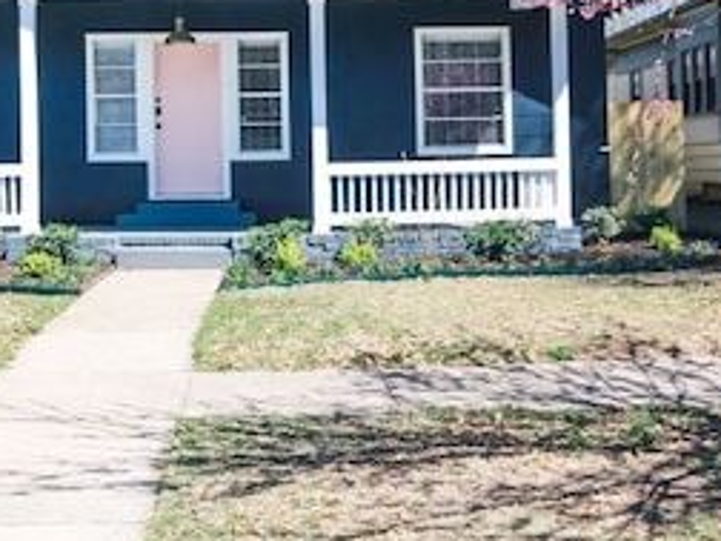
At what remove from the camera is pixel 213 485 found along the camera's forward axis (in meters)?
6.42

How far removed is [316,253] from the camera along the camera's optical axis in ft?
48.9

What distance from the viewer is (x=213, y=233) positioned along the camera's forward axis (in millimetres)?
15580

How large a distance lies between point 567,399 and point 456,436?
1176 mm

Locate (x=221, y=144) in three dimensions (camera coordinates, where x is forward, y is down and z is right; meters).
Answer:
(16.89, -1.67, -1.84)

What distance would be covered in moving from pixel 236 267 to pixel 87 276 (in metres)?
1.58

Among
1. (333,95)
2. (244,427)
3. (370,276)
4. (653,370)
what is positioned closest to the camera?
(244,427)

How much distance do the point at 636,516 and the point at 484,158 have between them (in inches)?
445

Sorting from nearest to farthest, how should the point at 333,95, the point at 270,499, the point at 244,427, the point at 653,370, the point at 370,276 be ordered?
the point at 270,499, the point at 244,427, the point at 653,370, the point at 370,276, the point at 333,95

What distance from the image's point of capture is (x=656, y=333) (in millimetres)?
10120

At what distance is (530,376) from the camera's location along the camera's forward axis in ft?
29.4

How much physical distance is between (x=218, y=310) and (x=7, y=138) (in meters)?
6.31

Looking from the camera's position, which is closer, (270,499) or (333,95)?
(270,499)

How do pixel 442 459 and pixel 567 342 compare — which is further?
pixel 567 342

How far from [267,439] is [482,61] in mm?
10545

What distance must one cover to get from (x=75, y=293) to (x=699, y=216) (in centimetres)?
1189

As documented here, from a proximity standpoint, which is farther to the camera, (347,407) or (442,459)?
(347,407)

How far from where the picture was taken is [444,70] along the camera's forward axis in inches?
665

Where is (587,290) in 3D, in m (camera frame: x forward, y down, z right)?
(12.32, 0.18, 2.14)

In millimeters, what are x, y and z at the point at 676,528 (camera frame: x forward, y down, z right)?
(5679, 1092, 1348)

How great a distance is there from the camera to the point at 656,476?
21.1ft

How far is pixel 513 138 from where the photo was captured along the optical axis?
16952 millimetres

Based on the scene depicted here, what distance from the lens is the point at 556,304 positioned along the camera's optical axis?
11.4 meters
